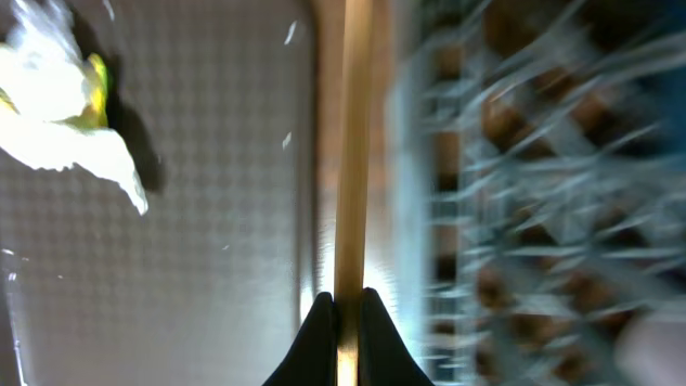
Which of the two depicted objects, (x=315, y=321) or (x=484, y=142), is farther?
(x=484, y=142)

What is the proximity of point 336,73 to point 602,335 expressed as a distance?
245mm

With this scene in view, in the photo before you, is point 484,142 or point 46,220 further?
point 46,220

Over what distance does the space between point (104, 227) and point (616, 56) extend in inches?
14.99

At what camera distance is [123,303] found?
297 millimetres

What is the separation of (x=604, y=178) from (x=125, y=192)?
0.34 metres

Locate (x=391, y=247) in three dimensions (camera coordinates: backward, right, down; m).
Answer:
(-0.249, 0.034, 0.039)

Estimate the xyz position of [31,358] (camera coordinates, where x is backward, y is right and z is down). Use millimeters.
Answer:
(-324, -291, 155)

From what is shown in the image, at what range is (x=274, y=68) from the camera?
0.24 metres

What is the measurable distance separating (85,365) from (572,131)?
1.427 feet

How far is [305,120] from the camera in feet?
0.81

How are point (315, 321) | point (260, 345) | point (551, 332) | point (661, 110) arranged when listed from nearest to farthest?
point (315, 321) < point (661, 110) < point (551, 332) < point (260, 345)

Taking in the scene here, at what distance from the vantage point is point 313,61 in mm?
238

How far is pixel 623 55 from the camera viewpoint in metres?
0.20

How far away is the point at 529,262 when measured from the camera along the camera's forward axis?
0.753 feet

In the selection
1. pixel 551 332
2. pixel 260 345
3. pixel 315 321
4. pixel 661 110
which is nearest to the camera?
pixel 315 321

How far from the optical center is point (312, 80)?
24.0 cm

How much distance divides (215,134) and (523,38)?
0.21 m

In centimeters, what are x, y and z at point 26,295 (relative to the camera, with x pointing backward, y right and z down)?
(-31.2, -28.6, 9.3)

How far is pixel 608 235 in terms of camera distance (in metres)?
0.22

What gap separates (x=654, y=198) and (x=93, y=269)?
41.2 centimetres

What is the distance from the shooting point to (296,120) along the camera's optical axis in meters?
0.25
